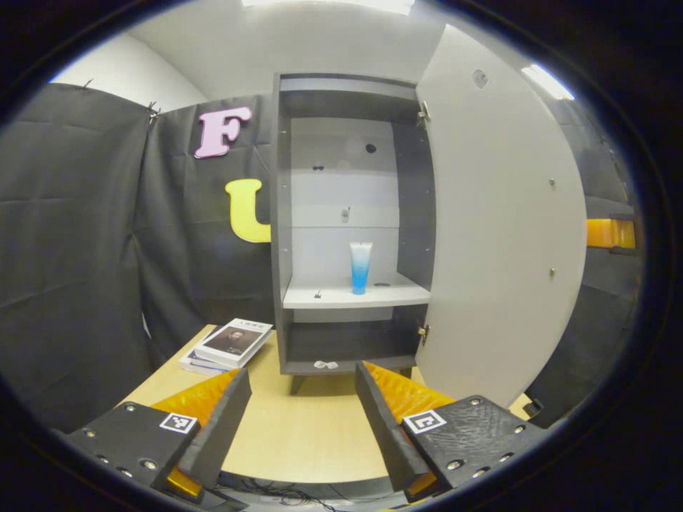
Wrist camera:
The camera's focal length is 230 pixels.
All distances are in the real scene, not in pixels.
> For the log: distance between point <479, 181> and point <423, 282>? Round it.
0.35 m
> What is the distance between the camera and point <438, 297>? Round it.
0.49 m
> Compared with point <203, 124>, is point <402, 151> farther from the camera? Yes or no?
no
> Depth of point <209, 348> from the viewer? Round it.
0.58 m
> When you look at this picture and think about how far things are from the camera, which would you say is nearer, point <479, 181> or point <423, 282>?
point <479, 181>
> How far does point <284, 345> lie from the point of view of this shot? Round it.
0.49 m
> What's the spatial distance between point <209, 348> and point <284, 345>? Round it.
0.31 m
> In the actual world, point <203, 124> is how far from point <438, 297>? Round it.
1.35 m
